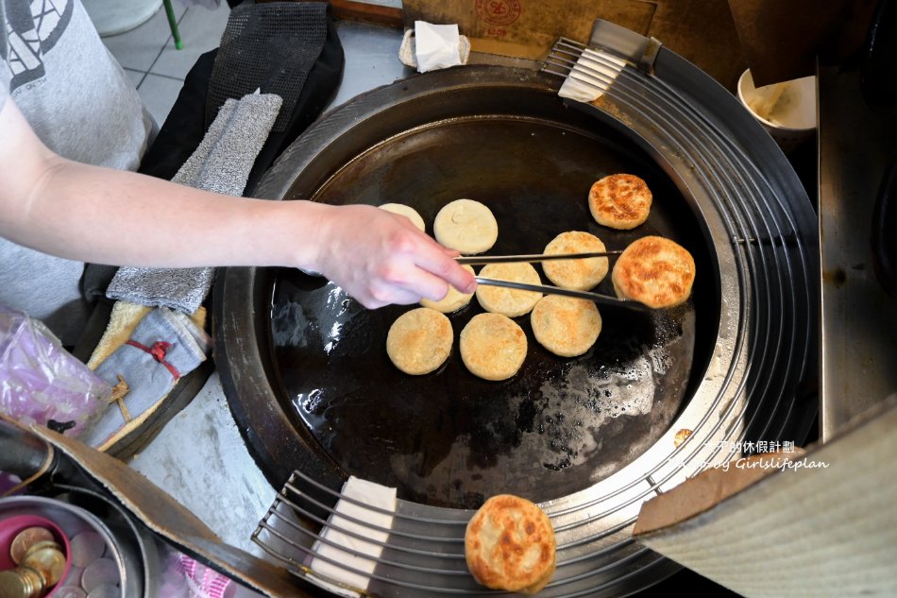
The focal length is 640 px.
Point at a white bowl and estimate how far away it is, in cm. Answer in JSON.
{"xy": [782, 108], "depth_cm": 78.1}
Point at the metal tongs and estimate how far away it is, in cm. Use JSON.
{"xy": [550, 287], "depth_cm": 59.0}
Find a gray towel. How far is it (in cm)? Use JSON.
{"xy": [208, 175], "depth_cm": 70.7}
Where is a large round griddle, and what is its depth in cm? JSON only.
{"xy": [474, 423], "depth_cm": 62.0}
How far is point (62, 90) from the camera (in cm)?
61.4
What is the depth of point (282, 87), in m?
0.784
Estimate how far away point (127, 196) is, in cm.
47.2
